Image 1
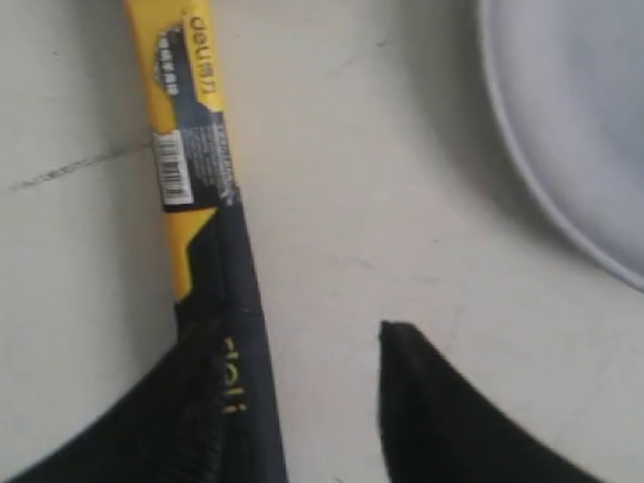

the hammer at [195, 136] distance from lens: 7.7 inches
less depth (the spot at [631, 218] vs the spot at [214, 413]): The spot at [214, 413]
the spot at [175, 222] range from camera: 7.9 inches
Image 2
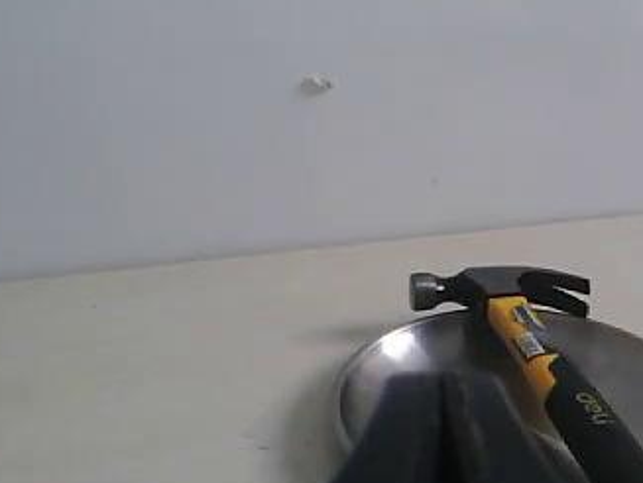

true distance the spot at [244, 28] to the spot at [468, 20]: 6.3 inches
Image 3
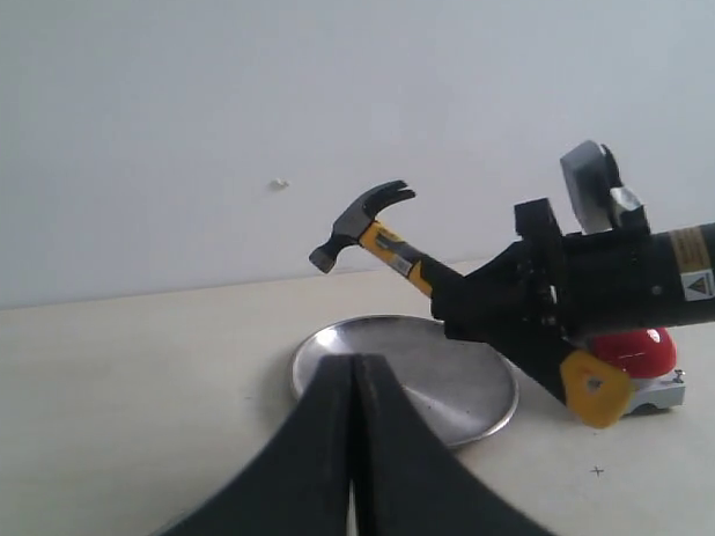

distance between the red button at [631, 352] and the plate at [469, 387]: 5.3 inches
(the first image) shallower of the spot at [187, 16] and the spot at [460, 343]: The spot at [187, 16]
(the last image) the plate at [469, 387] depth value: 20.1 inches
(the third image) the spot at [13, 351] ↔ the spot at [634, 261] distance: 21.6 inches
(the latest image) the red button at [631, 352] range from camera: 18.9 inches
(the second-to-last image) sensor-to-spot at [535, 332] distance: 20.8 inches
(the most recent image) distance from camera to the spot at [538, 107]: 29.3 inches
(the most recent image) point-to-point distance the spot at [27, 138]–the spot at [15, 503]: 14.4 inches
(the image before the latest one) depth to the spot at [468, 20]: 27.0 inches
